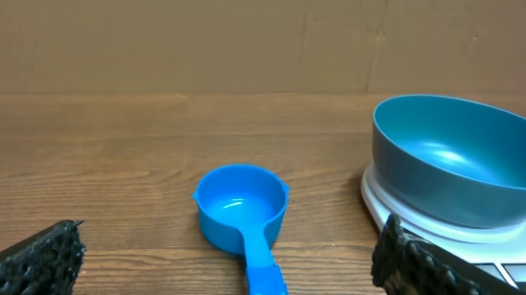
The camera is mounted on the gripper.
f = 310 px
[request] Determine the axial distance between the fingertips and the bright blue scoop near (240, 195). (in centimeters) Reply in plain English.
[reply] The approach depth from the fingertips to the bright blue scoop near (240, 195) is about 20.2 centimeters.
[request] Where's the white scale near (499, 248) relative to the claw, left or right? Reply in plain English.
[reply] To bring the tool in line with the white scale near (499, 248), nudge it right.
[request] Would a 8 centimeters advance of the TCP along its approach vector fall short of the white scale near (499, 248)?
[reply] Yes
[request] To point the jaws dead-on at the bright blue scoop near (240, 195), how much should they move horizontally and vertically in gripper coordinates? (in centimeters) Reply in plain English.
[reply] Aligning the claw with the bright blue scoop near (240, 195) in the tool frame takes 0.7 centimeters to the right and 14.4 centimeters down.
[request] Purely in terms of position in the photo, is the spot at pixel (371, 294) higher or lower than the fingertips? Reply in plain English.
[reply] In the photo, the spot at pixel (371, 294) appears lower than the fingertips.
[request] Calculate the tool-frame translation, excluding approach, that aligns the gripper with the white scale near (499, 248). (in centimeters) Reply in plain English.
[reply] In the gripper's frame, pointing the fingers straight at the white scale near (499, 248) calls for a shift of 23.6 centimeters to the right and 14.4 centimeters down.
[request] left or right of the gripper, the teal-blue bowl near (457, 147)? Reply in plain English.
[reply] With respect to the fingers, the teal-blue bowl near (457, 147) is located on the right.
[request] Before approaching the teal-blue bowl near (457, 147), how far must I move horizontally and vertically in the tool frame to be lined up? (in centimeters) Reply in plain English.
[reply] The alignment correction needed for the teal-blue bowl near (457, 147) in the gripper's frame is 26.0 centimeters to the right and 10.6 centimeters down.
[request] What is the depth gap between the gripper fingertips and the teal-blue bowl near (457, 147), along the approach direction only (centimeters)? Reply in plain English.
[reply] Moving straight along its axis, the tool tip reaches the level of the teal-blue bowl near (457, 147) after 24.3 centimeters.
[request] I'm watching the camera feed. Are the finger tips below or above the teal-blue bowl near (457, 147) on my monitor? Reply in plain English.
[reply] The finger tips appear below the teal-blue bowl near (457, 147) in the 2D image.
